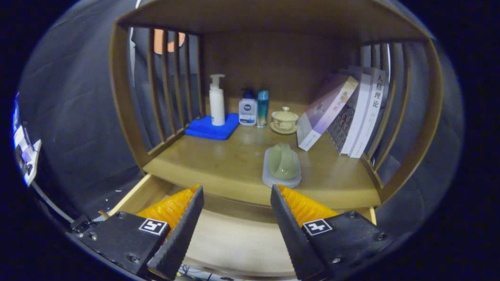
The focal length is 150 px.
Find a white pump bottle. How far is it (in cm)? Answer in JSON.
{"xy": [217, 106], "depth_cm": 46.3}
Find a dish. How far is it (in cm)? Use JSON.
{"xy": [282, 168], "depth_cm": 25.8}
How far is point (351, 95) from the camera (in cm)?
27.0
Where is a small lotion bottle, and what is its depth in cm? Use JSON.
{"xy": [247, 111], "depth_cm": 49.3}
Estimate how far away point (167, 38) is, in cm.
28.7
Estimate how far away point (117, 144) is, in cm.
83.3
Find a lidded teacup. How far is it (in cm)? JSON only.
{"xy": [285, 120], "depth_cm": 42.3}
